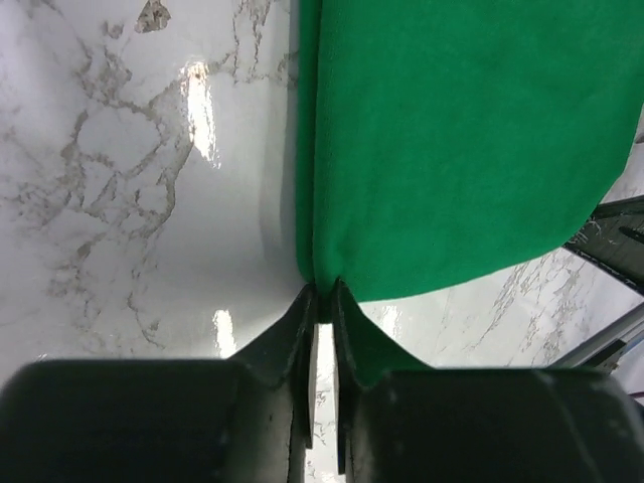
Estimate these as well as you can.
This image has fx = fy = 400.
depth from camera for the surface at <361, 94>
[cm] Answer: ~12.1 centimeters
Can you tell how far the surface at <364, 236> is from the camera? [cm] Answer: ~14.6 centimeters
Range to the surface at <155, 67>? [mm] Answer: ~91 millimeters
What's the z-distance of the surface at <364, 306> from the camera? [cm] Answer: ~17.6 centimeters
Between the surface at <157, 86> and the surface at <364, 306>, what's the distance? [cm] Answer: ~12.0 centimeters
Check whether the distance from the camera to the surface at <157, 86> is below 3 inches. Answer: No
